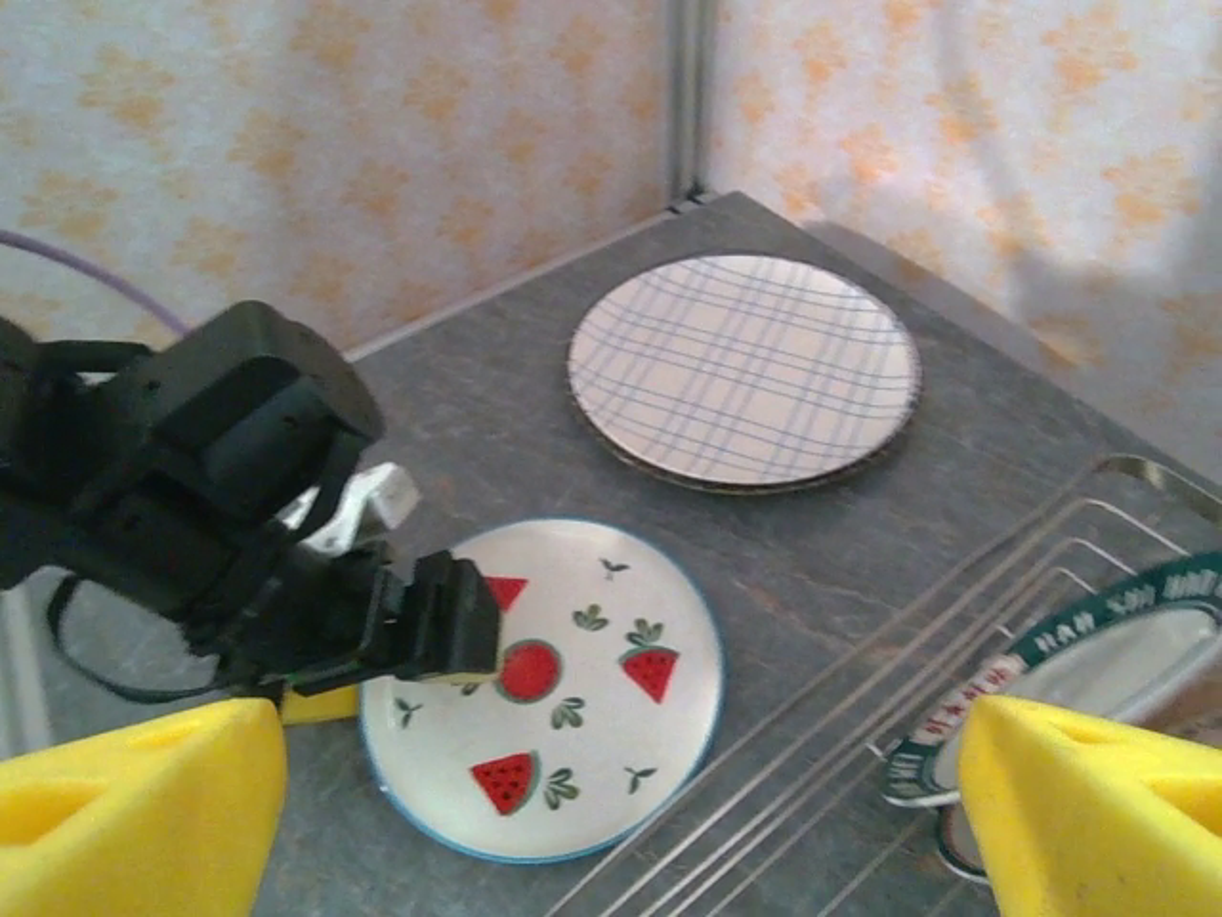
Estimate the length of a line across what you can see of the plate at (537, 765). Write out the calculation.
Physical size ≈ 19.8 cm
Edge pixels: (452, 845), (649, 547)
Size in the image = sqrt((649 - 452)^2 + (845 - 547)^2) = 357 px
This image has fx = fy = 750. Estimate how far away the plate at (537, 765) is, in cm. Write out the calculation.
Distance = focal length * physical size / size in the image = 750 * 19.8 / 357 = 41.6 cm
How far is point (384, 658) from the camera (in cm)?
33.2
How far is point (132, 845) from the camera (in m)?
0.066
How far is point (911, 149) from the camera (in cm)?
59.1
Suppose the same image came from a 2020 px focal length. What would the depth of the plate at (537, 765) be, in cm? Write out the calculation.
Distance = focal length * physical size / size in the image = 2020 * 19.8 / 357 = 112.0 cm
